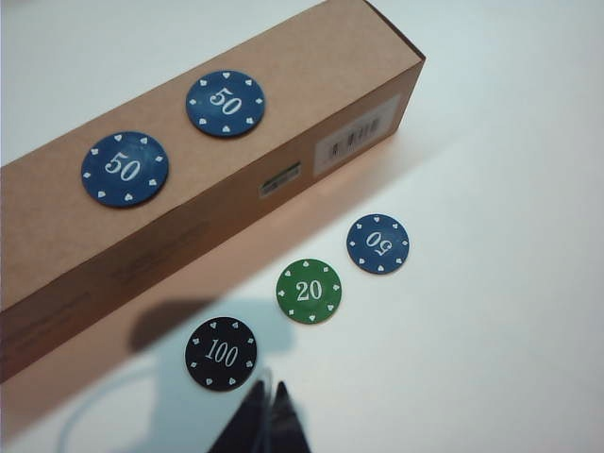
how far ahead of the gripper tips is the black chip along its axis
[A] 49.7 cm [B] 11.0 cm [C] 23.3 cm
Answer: B
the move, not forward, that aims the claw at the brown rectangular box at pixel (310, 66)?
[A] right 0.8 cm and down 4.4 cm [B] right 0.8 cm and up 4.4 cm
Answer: B
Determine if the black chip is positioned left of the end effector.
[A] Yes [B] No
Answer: A
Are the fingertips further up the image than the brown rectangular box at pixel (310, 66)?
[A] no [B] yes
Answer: A
